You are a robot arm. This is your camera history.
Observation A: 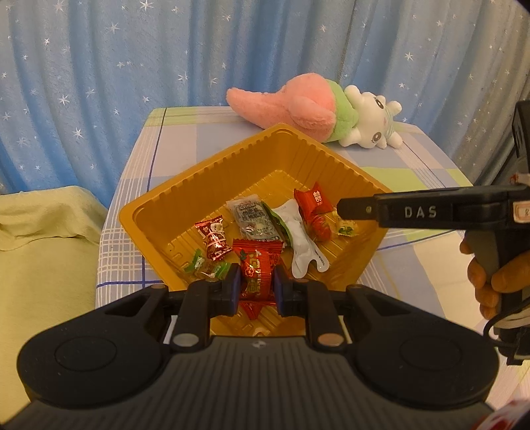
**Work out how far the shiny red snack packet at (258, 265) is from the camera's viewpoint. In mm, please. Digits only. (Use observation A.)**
149

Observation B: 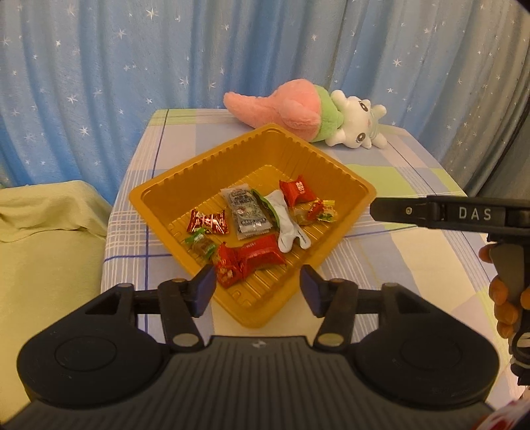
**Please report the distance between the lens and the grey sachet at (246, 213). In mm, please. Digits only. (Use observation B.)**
327

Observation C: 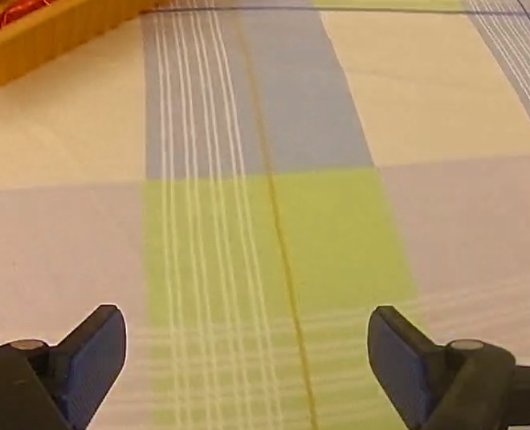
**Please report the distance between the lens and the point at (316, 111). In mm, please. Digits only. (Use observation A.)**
362

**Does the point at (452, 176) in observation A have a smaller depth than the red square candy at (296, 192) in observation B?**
no

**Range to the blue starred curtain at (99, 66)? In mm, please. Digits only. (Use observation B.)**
480

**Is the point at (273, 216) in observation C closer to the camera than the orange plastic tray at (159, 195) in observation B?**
no

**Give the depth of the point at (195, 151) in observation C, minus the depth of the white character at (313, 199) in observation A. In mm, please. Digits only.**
67

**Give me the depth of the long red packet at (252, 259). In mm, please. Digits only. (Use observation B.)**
277

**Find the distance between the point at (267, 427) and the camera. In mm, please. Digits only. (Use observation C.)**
282

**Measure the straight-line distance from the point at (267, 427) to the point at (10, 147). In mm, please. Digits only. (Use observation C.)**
237

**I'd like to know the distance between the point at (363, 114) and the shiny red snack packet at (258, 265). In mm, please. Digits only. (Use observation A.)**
419

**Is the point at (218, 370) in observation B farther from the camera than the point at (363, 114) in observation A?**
no

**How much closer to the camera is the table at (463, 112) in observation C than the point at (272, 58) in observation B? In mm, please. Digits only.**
194

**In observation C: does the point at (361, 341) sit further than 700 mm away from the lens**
no

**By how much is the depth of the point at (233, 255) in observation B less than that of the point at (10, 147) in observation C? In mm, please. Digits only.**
77

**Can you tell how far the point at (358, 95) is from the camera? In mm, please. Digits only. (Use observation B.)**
719

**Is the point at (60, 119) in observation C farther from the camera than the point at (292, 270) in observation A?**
yes

